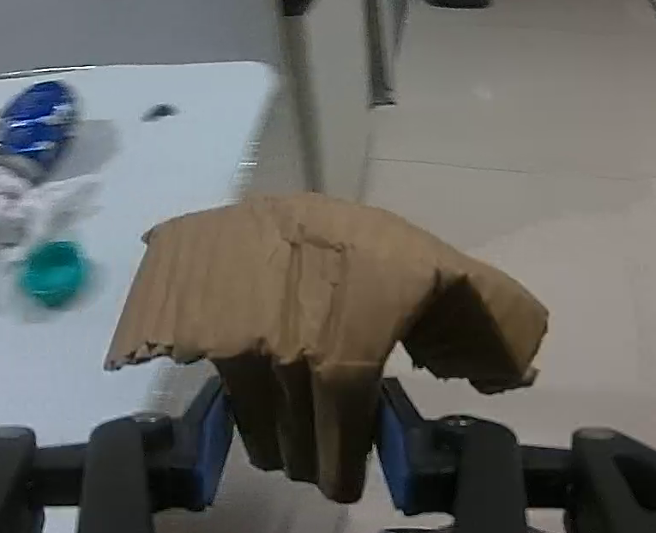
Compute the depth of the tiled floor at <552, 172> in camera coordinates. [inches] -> Looks like 61 in.
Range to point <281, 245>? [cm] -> Depth: 12 cm.
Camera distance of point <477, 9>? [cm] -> The depth is 219 cm.
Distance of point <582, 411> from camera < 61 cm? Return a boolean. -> False
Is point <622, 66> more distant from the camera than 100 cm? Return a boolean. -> True
